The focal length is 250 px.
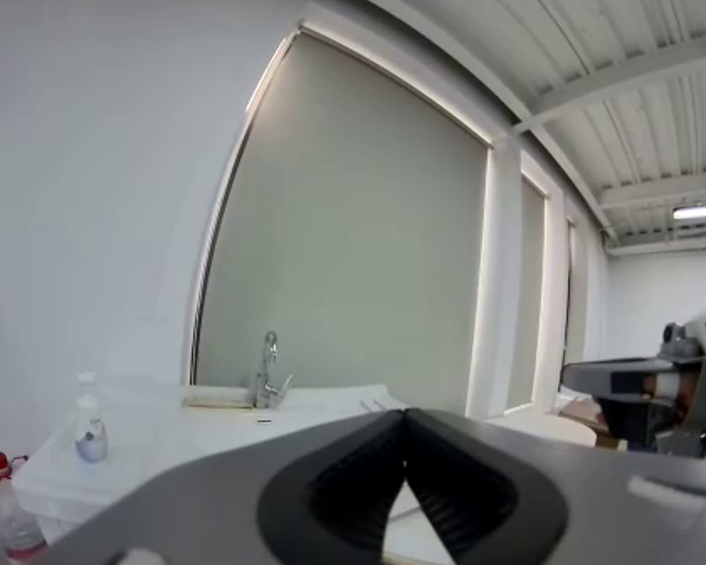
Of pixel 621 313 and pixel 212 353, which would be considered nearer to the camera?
pixel 212 353

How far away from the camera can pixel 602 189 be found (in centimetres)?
214.8

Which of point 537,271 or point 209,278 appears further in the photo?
point 537,271

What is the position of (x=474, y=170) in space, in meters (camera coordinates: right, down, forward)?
(0.852, -0.820, 1.605)

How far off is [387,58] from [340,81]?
1.175ft

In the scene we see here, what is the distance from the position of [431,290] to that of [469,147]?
1141 millimetres

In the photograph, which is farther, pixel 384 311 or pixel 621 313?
pixel 621 313

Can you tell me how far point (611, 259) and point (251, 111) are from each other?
5065 millimetres

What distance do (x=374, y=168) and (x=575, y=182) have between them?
2402mm

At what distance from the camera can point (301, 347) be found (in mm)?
1023

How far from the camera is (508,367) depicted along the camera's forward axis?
1.449 metres

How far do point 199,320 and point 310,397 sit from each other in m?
0.484

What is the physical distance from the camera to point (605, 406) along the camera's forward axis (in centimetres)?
14.5

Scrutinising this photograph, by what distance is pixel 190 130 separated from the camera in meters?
0.722

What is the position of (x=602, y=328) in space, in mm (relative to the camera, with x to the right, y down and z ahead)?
(3693, 682, 2662)

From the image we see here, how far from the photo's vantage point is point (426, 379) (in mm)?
1322

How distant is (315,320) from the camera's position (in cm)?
105.4

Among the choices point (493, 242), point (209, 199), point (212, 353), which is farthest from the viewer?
point (493, 242)

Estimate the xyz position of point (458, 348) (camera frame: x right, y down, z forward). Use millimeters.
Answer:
(644, 415, 1447)

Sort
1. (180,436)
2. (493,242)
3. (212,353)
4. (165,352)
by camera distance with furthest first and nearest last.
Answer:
(493,242), (212,353), (165,352), (180,436)

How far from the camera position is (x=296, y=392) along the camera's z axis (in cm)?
85.0

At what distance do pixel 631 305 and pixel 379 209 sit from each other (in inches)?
174.29

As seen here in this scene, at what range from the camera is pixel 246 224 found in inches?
37.57
